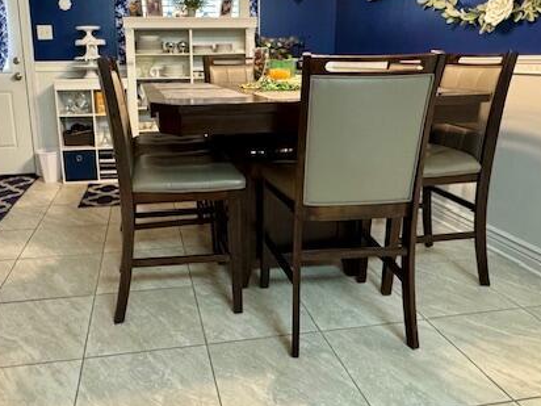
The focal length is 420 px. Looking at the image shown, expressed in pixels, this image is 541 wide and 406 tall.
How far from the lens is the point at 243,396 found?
138 cm

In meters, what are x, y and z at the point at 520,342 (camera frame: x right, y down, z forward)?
(0.89, 0.49, 1.74)

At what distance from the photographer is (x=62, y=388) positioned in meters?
1.35

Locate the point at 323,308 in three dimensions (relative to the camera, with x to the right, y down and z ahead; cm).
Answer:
(21, 43, 187)

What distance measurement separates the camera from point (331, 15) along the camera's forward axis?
4001 mm

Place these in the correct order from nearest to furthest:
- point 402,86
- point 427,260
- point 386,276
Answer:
point 402,86
point 386,276
point 427,260

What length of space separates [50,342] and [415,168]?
1.45 m

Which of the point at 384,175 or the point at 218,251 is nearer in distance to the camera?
the point at 384,175

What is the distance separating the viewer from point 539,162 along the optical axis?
2.23 metres

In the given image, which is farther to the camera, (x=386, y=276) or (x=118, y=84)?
(x=386, y=276)

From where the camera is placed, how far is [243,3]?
361cm

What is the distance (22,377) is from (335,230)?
1.39m

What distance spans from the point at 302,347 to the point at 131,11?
3.12 meters

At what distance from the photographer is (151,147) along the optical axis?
2.03 metres

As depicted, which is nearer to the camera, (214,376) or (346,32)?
(214,376)

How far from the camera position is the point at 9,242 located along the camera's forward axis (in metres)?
2.32

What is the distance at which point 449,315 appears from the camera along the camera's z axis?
6.15ft

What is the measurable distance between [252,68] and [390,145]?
1576 millimetres

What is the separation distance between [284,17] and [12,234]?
2.97 metres

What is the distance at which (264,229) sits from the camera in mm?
1929

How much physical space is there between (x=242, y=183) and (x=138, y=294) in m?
0.72

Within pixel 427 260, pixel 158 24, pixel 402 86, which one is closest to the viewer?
pixel 402 86

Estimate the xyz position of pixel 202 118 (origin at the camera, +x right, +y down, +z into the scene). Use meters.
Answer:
(-0.23, -0.29, 1.40)
